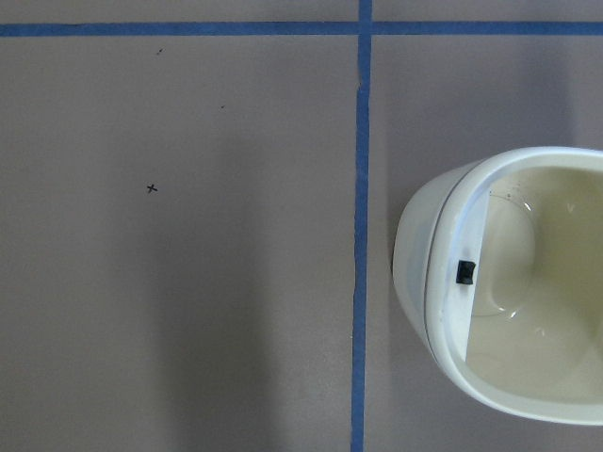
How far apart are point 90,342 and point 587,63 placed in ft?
1.49

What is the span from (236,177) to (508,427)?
300mm

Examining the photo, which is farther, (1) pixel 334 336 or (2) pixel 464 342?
(1) pixel 334 336

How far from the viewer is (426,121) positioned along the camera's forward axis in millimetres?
342

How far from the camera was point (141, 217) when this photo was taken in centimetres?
35.1

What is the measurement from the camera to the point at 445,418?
35.6 centimetres

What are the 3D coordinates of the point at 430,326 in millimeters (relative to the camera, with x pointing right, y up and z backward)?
(64, -51, -219)

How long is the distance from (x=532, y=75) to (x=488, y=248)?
0.14 meters

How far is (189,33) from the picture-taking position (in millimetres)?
341

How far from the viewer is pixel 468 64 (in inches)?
13.33

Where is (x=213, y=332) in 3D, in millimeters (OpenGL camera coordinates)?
(-73, -88, -355)

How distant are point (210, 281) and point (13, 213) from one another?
0.554 ft

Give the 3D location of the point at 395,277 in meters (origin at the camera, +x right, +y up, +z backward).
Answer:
(0.068, -0.039, -0.323)

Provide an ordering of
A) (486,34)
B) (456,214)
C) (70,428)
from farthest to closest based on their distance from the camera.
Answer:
(70,428) > (486,34) > (456,214)

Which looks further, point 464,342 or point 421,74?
point 421,74

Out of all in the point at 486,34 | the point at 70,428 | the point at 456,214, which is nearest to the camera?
the point at 456,214

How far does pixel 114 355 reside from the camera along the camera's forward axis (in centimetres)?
35.8

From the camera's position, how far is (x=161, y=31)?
1.120ft

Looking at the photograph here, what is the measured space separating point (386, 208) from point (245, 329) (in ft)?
0.49

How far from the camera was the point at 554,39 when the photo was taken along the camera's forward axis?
33.6 cm

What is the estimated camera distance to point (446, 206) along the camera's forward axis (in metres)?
0.22

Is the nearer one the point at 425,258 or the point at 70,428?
the point at 425,258

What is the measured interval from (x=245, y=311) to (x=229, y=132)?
0.473 feet
